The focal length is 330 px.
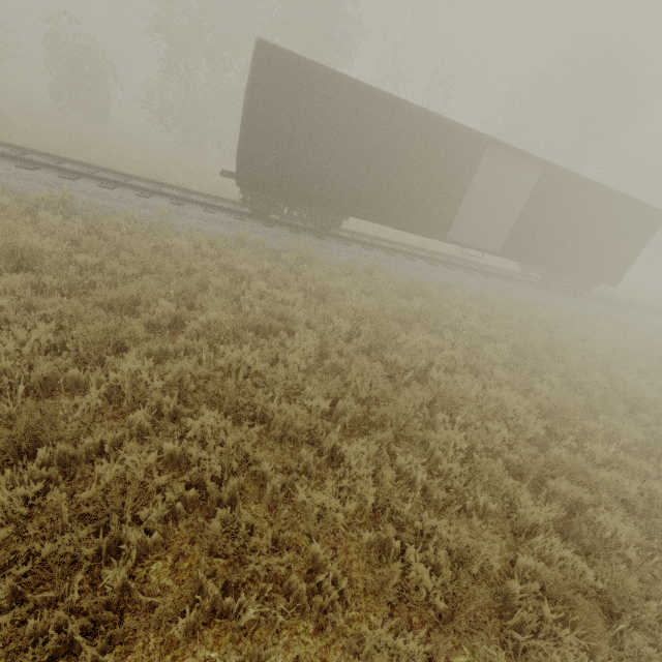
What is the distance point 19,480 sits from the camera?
9.80ft

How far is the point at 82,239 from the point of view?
705 centimetres

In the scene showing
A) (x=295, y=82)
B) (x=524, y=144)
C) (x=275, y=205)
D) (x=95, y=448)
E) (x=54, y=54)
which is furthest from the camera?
(x=524, y=144)

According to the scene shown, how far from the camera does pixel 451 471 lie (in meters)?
4.54

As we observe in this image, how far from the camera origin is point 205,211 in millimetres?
10969

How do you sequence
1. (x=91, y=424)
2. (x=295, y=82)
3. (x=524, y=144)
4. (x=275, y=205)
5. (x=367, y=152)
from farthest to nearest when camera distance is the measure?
(x=524, y=144), (x=275, y=205), (x=367, y=152), (x=295, y=82), (x=91, y=424)

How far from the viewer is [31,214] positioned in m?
8.27

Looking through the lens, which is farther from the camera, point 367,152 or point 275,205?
point 275,205

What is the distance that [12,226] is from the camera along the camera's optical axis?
20.8ft

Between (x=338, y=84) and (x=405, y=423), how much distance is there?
962 cm

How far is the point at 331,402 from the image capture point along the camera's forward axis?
5.51m

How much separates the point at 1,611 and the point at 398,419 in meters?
4.25

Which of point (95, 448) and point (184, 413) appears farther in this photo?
point (184, 413)

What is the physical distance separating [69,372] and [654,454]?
9716 mm

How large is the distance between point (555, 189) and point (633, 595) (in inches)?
538

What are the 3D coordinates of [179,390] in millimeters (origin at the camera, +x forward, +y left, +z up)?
(4426, 2026, -795)

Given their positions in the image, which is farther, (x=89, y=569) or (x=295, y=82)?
(x=295, y=82)

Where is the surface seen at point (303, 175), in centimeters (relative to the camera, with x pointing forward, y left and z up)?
(1052, 87, 495)

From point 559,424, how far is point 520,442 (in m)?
1.23

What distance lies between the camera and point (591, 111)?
27.4 m

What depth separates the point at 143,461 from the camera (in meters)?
3.07
